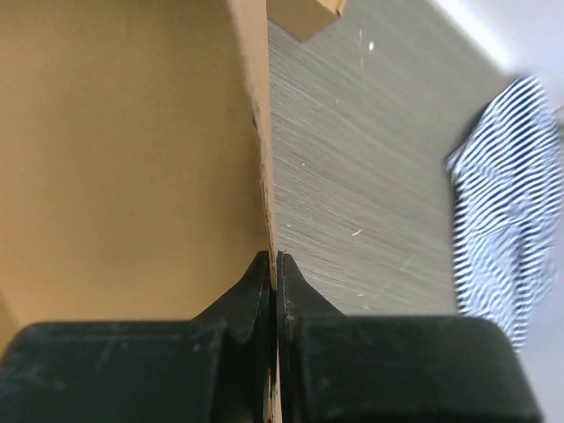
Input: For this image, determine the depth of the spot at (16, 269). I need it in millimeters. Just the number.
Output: 230
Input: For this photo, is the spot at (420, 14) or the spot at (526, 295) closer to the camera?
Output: spot at (420, 14)
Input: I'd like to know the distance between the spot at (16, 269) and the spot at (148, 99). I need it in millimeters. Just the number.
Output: 144
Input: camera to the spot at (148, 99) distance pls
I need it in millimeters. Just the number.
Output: 227
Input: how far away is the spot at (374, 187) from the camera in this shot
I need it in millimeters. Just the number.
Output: 407
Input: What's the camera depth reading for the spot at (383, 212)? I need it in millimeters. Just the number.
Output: 418
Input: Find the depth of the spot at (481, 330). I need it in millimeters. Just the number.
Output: 34
